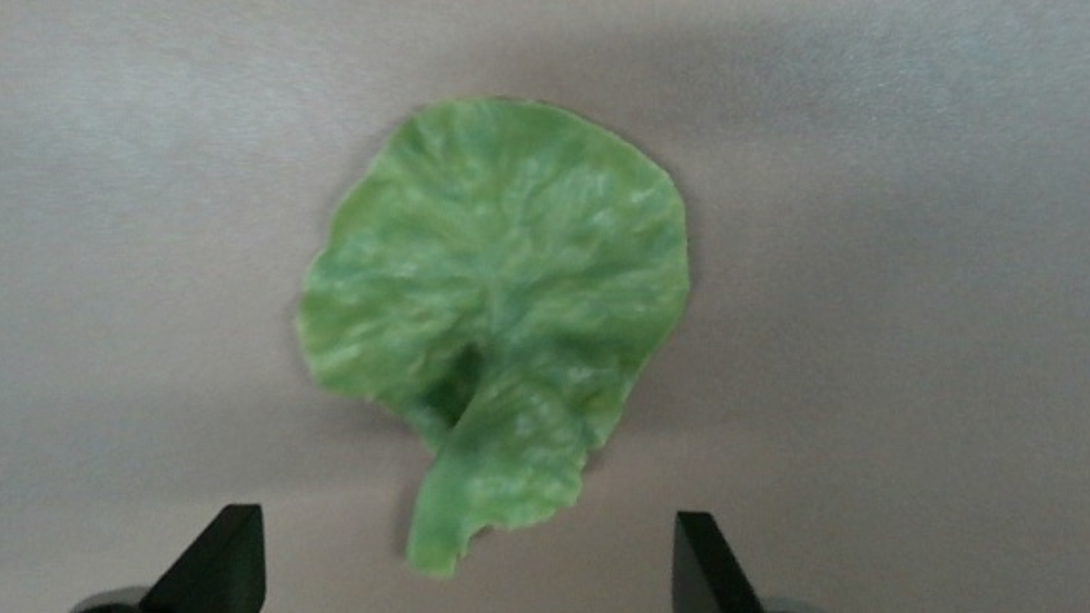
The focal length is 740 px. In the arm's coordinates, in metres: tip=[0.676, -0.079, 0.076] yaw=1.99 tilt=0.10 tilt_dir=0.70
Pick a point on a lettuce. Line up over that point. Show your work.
Lettuce: at (501, 274)
Where the gripper would land: (475, 443)
Error right in the image ≈ 0.009 m
Error up in the image ≈ 0.050 m
Image right, in the arm's axes = (cos(yaw), sin(yaw)) = (cos(1.99), sin(1.99)) = (-0.407, 0.913)
Image up, in the arm's axes = (-sin(yaw), cos(yaw)) = (-0.913, -0.407)
Move = error right * image right + error up * image up = 0.009 * (-0.407, 0.913) + 0.050 * (-0.913, -0.407) = (-0.049, -0.012) m
New position = tip + move = (0.676, -0.079) + (-0.049, -0.012) = (0.627, -0.091) m
Length of the move = sqrt((-0.049)^2 + (-0.012)^2) = 0.050 m
Lined up before the move (within 0.02 m)? 0.050 >= 0.02, so no
